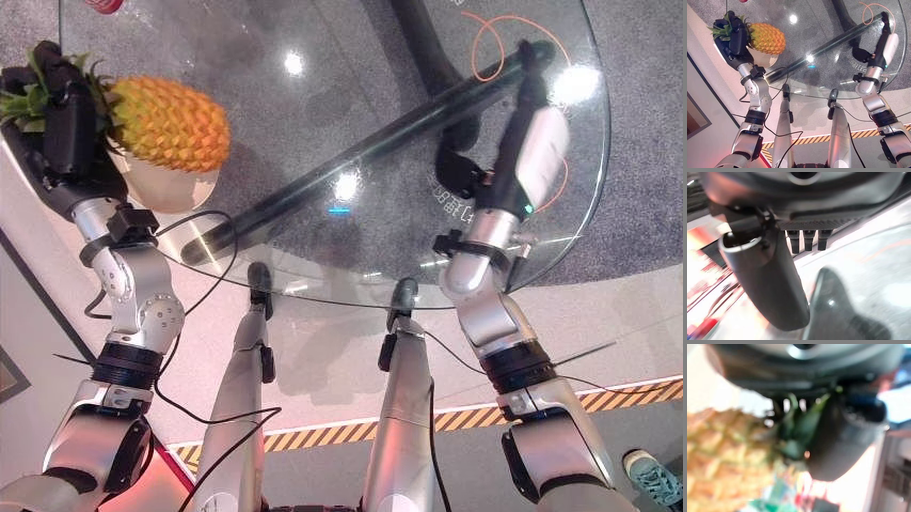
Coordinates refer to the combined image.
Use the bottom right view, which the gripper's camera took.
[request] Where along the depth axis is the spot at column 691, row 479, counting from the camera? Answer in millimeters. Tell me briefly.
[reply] I'd say 70mm.
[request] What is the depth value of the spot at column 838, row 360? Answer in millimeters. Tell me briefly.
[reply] I'd say 42mm.
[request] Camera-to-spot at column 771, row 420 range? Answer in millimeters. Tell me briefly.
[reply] The spot at column 771, row 420 sits about 100mm away.
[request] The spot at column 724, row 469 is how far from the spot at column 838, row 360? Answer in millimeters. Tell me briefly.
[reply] Straight line: 98mm.
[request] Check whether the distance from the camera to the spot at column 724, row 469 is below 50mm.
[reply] Nope.
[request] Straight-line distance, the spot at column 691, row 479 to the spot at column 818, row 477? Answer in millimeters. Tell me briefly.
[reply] Best guess: 88mm.
